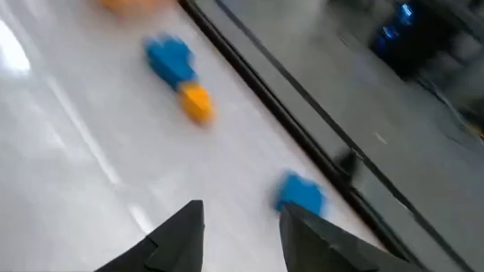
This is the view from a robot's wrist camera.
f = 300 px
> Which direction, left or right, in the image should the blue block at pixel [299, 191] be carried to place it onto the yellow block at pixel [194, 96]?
left
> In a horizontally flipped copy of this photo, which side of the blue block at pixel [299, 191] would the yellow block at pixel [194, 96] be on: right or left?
right
